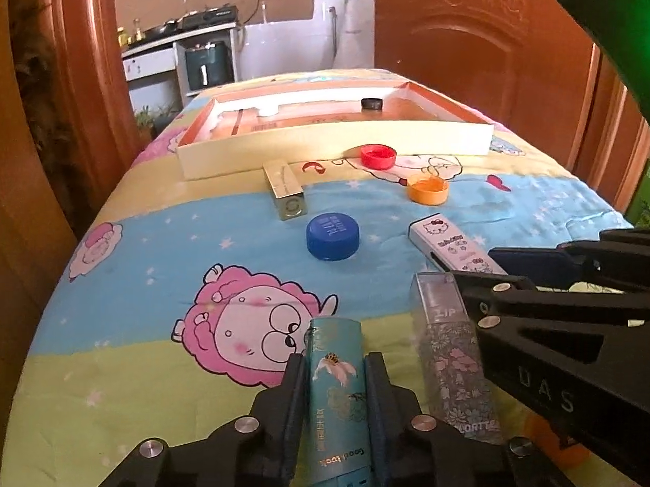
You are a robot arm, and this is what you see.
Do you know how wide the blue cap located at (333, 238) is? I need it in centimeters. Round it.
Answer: 3cm wide.
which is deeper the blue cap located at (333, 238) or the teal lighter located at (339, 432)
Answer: The blue cap is the farther one.
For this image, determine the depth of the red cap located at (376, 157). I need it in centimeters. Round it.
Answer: I'd say 25cm.
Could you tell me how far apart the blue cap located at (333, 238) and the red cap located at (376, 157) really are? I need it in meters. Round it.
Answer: Roughly 0.11m in a straight line.
